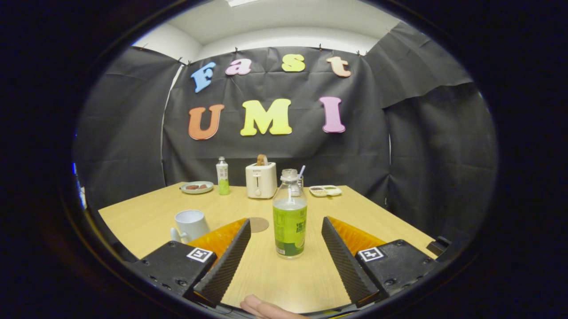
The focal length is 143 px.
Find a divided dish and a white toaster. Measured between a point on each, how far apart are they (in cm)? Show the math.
Divided dish: pixel (325, 190), depth ≈ 69.4 cm
White toaster: pixel (261, 179), depth ≈ 62.8 cm
Offset in the image plane ≈ 31.6 cm
Depth offset = 69.4 - 62.8 = 6.6 cm
Straight-line distance = sqrt(offset in the image plane^2 + depth offset^2) = sqrt(31.6^2 + 6.6^2) = 32.3 cm
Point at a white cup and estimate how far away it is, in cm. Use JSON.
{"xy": [190, 224], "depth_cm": 21.4}
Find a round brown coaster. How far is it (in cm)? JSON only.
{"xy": [259, 224], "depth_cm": 37.8}
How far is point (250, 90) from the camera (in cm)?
91.1
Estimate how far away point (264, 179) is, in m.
0.629
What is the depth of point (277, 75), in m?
0.911
